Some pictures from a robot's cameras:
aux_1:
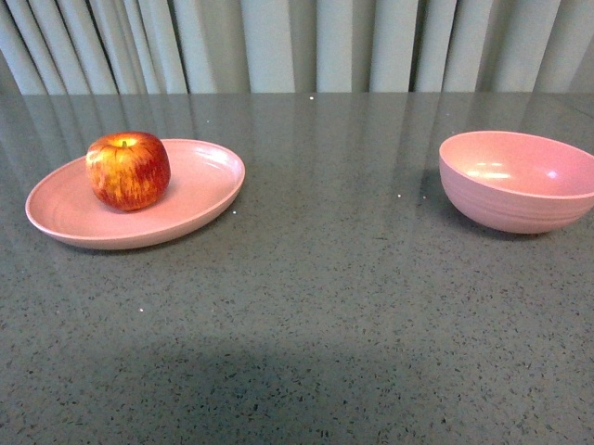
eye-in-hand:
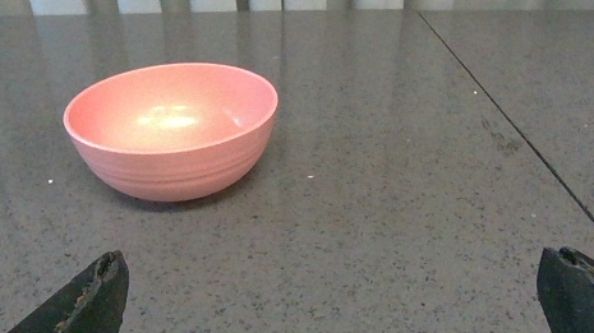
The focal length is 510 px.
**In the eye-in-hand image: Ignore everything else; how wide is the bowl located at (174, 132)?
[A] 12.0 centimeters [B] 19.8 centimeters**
[A] 12.0 centimeters

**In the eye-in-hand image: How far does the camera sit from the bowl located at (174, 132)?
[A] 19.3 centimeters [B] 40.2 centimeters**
[B] 40.2 centimeters

